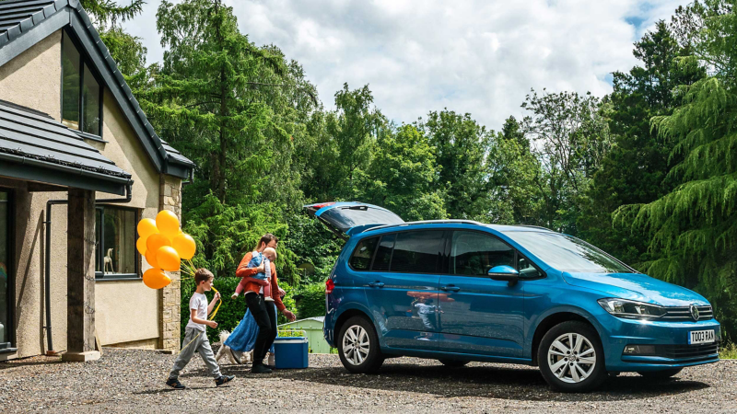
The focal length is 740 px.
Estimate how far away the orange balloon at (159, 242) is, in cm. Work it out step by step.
Endpoints: (146, 248), (169, 239)
Actual size ≈ 31.6 cm
Size in pixels = √((169 - 146)² + (248 - 239)²) = 25 px
Distance = focal length × actual size / size in pixels = 740 × 31.6 / 25 = 935.4 cm
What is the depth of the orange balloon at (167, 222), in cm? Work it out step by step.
Endpoints: (168, 210), (168, 237)
Actual size ≈ 36.0 cm
Size in pixels = 237 - 210 = 27 px
Distance = focal length × actual size / size in pixels = 740 × 36.0 / 27 = 986.7 cm
